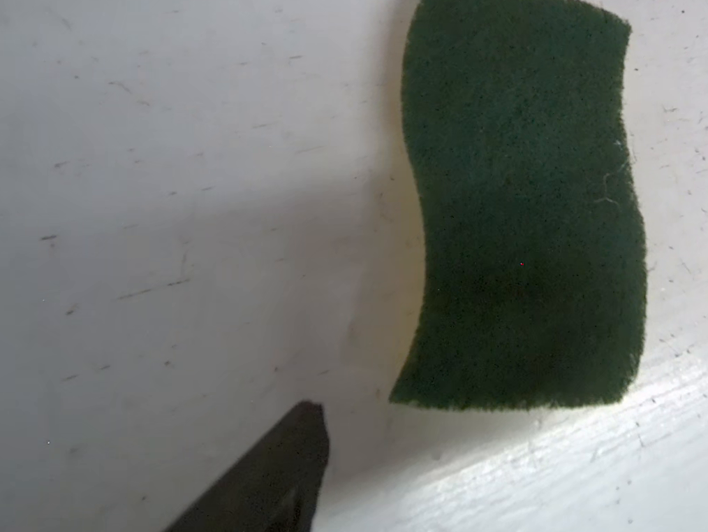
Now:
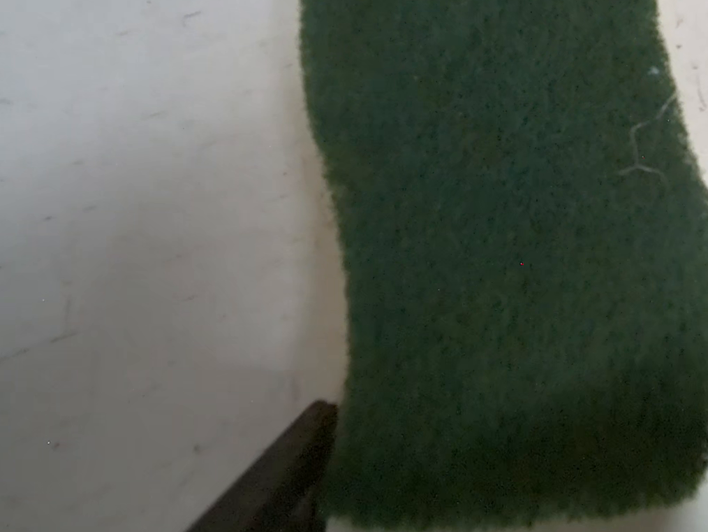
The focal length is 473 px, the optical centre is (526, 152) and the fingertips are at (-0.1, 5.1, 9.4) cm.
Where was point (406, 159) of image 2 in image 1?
[472, 179]
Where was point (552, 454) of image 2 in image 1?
[544, 366]
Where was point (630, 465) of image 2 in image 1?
[587, 378]
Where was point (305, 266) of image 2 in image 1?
[366, 244]
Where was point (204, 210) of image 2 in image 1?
[295, 198]
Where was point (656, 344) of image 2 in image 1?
[607, 305]
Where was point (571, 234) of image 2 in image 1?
[565, 234]
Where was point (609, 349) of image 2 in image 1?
[581, 305]
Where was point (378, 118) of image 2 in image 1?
[456, 152]
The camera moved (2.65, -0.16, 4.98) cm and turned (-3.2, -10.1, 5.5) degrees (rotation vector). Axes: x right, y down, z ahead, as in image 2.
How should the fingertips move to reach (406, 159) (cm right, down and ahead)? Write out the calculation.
Match in image 1: (472, 179)
Lens distortion: small
Without the rotation = (472, 179) rotated by (3.2, 10.1, -5.5) degrees = (557, 153)
Disparity in x = 557 - 406 = 151 px
Pixels from centre = 557 - 526 = 31 px
Depth = (focal length · move right - pixels from centre · move ahead) / disparity = (473 · 2.65 - 31 · 4.98) / 151 = (1253.45 - 154.38) / 151 = 1099.07 / 151 = 7.3 cm
Right of the camera = (x - centre x) · depth / focal length = (406 - 526) · 7.3 / 473 = -1.9 cm
Down from the camera = (y - centre y) · depth / focal length = (159 - 152) · 7.3 / 473 = 0.1 cm
Offset = (right, down, depth) - fingertips = (-1.9, 0.1, 7.3) - (-0.1, 5.1, 9.4) = (-1.8, -5.0, -2.1) cm
Would the fingertips close on that exact spot? no
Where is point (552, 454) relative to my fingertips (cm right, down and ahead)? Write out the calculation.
Match in image 1: (544, 366)
Lens distortion: small
Without the rotation = (544, 366) rotated by (3.2, 10.1, -5.5) degrees = (647, 333)
Disparity in y = 333 - 454 = -121 px
Pixels from centre = 333 - 152 = 181 px
Depth = (focal length · move down - pixels from centre · move ahead) / disparity = (473 · (-0.16) - 181 · 4.98) / (-121) = (-75.68 - 901.38) / (-121) = -977.06 / (-121) = 8.1 cm
Right of the camera ≈ 0.4 cm
Down from the camera ≈ 4.8 cm
Offset = (right, down, depth) - fingertips = (0.4, 4.8, 8.1) - (-0.1, 5.1, 9.4) = (0.5, -0.3, -1.3) cm
Would the fingertips close on that exact spot? yes
